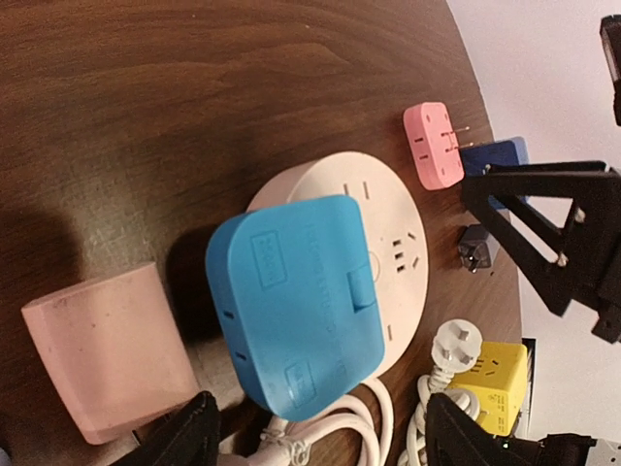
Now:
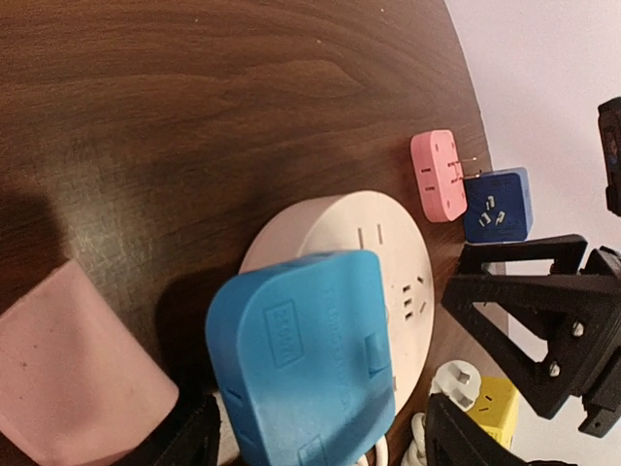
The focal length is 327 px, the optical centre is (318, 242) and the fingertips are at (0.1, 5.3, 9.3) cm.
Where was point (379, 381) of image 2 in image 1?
[366, 317]
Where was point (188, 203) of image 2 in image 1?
[194, 168]
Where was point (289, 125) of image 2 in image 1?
[282, 101]
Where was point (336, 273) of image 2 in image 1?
[317, 212]
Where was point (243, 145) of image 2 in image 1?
[240, 119]
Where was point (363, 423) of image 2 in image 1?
[351, 355]
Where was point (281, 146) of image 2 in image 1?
[276, 119]
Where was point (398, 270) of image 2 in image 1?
[387, 224]
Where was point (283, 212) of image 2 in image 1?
[279, 175]
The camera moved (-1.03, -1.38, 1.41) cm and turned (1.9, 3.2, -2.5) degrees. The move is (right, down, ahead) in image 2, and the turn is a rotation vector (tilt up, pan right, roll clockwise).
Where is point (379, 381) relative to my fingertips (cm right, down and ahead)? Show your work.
Same point in image 1: (366, 317)
Lens distortion: too large to triangulate
Depth by eye ≈ 9.6 cm
Right of the camera ≈ 1.9 cm
Down from the camera ≈ 4.4 cm
From the fingertips = (right, down, depth) − fingertips = (1.9, 4.4, 9.6) − (0.1, 5.3, 9.3) = (1.8, -0.9, 0.3) cm
Would the fingertips close on that exact spot? maybe
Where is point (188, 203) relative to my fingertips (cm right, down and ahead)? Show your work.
Same point in image 1: (194, 168)
Lens distortion: too large to triangulate
Depth by eye ≈ 10.1 cm
Right of the camera ≈ -4.3 cm
Down from the camera ≈ -1.3 cm
From the fingertips = (right, down, depth) − fingertips = (-4.3, -1.3, 10.1) − (0.1, 5.3, 9.3) = (-4.4, -6.6, 0.8) cm
Would the fingertips close on that exact spot? no
